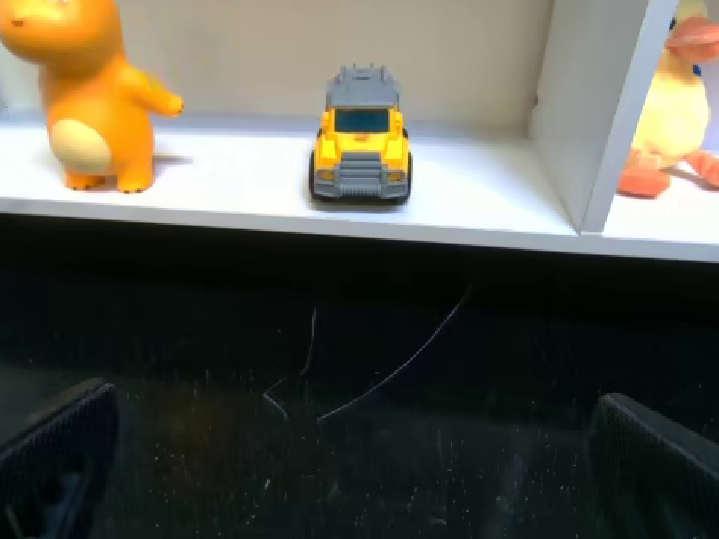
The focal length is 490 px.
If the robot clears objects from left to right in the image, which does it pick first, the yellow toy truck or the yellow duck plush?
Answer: The yellow toy truck.
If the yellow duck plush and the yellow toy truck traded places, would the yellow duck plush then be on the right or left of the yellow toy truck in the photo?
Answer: Left.
